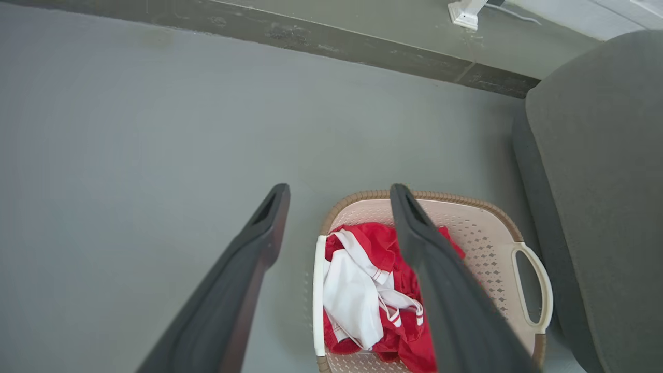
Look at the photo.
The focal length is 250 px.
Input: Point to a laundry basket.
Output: (481,233)
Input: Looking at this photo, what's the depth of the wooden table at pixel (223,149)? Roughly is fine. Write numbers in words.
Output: Not visible.
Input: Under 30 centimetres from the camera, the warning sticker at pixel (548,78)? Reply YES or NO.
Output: Not visible.
